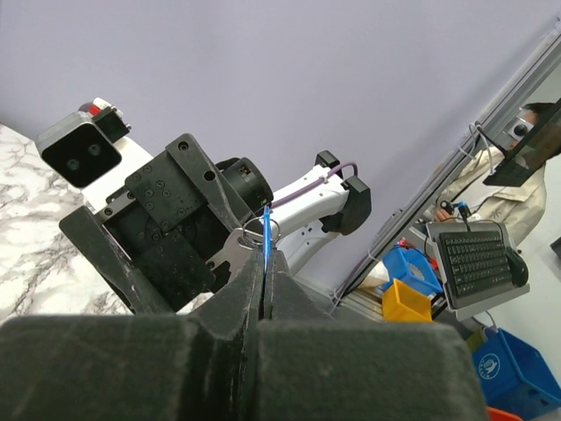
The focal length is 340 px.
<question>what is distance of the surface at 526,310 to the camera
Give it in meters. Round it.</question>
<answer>Somewhere near 2.37 meters.</answer>
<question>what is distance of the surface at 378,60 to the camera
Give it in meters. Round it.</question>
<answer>Somewhere near 0.69 meters.</answer>
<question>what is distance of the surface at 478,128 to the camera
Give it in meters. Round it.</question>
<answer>Somewhere near 0.58 meters.</answer>
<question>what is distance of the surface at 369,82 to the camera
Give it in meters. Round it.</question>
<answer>Somewhere near 0.71 meters.</answer>
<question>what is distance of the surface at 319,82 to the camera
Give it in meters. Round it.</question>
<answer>Somewhere near 0.73 meters.</answer>
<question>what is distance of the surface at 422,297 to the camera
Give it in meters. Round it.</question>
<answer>Somewhere near 1.08 meters.</answer>
